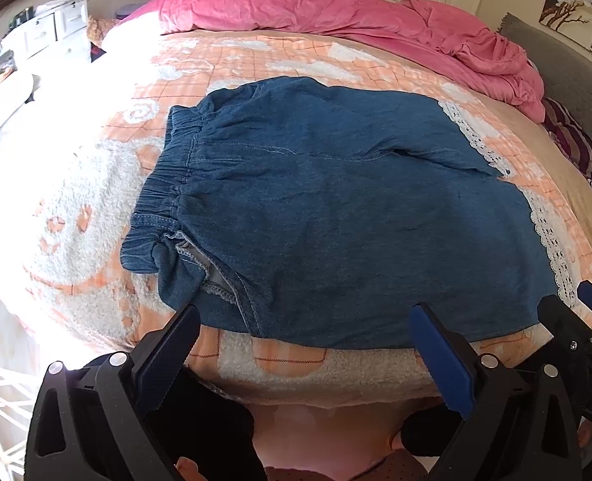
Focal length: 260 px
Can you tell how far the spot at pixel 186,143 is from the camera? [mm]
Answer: About 217 mm.
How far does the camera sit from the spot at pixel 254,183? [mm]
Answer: About 210 mm.
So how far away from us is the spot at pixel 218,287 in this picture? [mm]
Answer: About 160 mm.
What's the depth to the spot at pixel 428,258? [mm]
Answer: About 195 mm.
